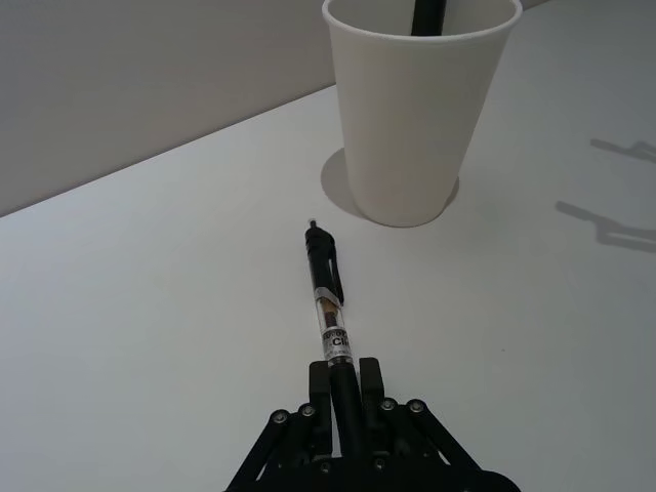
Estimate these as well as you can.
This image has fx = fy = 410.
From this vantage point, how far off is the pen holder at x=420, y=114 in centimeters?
17.7
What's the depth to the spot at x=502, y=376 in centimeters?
16.2
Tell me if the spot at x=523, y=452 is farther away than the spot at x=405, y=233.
No.
